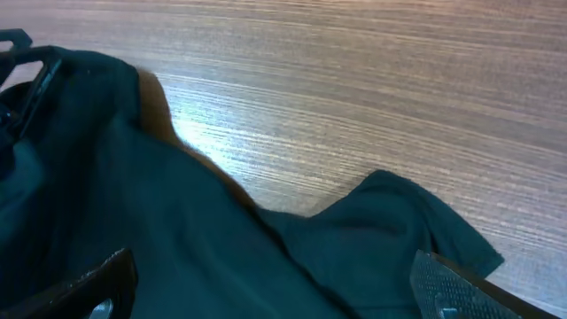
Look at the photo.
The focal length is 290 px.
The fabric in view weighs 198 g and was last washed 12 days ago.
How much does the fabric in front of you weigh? The fabric weighs 198 g.
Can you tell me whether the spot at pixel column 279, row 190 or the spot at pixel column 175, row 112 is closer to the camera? the spot at pixel column 279, row 190
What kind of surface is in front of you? It is a brown surface with a wood-grain look.
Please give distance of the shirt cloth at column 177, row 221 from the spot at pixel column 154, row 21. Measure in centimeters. approximately 20.8 cm
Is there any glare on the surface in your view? Yes, a bright patch of reflected light.
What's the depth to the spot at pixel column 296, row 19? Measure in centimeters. approximately 25.4 cm
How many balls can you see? None.
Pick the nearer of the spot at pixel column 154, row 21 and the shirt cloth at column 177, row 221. the shirt cloth at column 177, row 221
